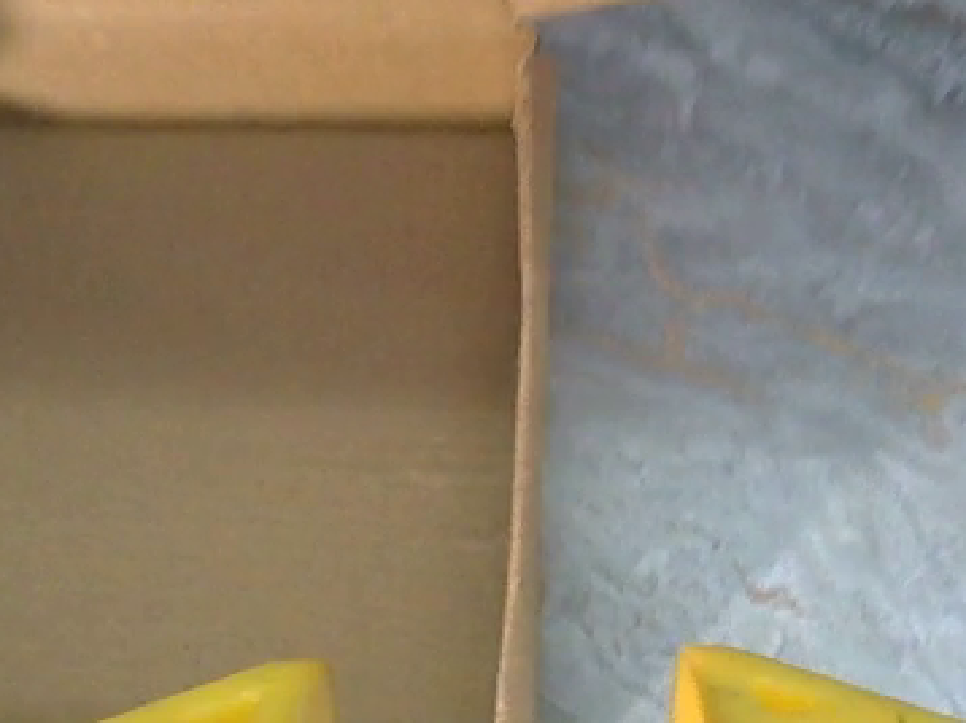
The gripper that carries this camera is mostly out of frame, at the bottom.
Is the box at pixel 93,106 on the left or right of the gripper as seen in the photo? Hmm, left.
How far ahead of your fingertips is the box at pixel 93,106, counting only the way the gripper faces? Roughly 15.2 cm.
